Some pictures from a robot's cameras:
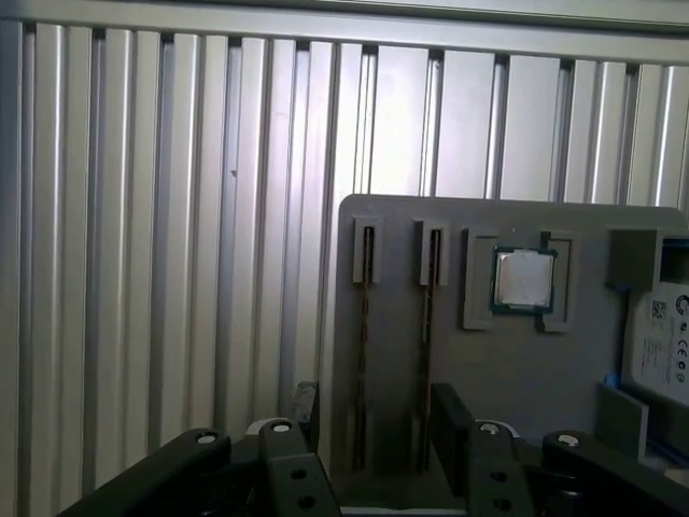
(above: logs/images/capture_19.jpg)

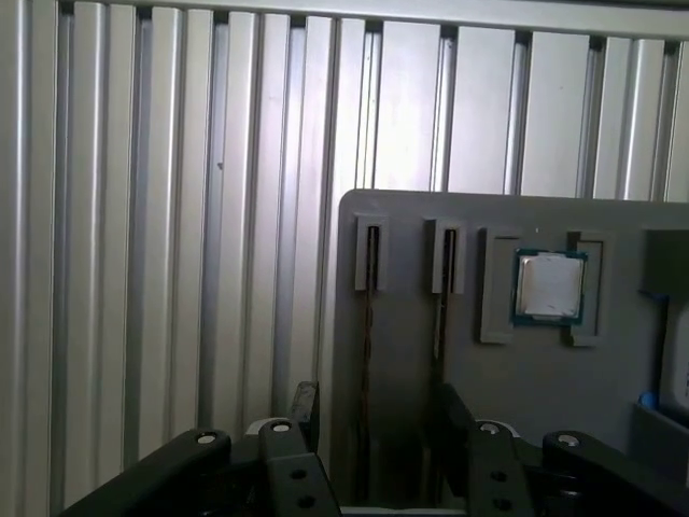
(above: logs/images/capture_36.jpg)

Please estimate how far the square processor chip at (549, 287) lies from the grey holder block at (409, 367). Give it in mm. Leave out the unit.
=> 81
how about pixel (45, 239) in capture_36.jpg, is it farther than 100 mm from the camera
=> Yes
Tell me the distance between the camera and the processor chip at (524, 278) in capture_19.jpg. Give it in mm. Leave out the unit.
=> 238
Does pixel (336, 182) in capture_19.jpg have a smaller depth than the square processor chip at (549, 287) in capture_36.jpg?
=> No
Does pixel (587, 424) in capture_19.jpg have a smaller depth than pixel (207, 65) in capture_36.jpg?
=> No
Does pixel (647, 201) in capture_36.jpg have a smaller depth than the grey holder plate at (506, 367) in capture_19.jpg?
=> Yes
